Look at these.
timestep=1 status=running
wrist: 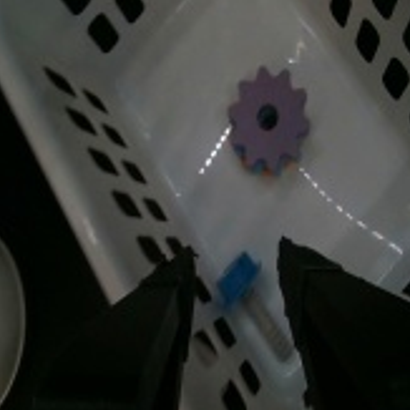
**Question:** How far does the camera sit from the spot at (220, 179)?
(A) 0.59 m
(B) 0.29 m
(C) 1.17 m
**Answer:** (B) 0.29 m

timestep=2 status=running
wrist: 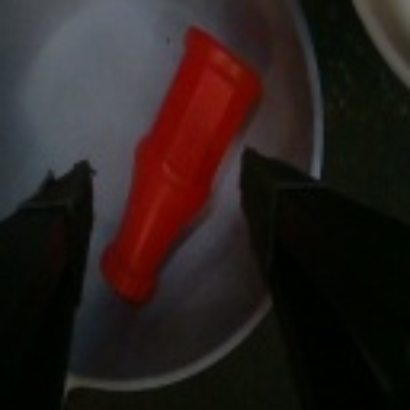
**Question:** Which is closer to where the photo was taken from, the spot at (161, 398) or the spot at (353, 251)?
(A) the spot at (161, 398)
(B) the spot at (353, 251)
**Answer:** (B) the spot at (353, 251)

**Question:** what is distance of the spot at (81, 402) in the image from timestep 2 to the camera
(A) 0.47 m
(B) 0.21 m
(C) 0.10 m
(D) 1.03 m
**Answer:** (B) 0.21 m

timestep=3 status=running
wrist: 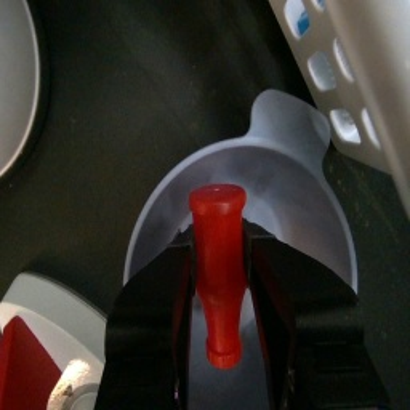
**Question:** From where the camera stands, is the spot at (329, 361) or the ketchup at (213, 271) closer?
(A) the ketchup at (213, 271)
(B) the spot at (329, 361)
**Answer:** (B) the spot at (329, 361)

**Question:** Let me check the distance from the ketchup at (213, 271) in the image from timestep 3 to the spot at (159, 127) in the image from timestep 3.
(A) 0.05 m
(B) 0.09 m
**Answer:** (B) 0.09 m

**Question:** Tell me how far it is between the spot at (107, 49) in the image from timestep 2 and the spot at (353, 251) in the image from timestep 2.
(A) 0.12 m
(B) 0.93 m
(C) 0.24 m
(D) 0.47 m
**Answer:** (A) 0.12 m

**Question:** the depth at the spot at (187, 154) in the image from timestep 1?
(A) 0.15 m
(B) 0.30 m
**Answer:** (B) 0.30 m

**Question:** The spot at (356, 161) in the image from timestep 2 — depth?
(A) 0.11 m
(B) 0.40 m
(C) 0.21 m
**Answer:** (C) 0.21 m

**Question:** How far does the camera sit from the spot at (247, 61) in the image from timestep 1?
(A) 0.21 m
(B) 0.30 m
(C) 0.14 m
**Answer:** (B) 0.30 m

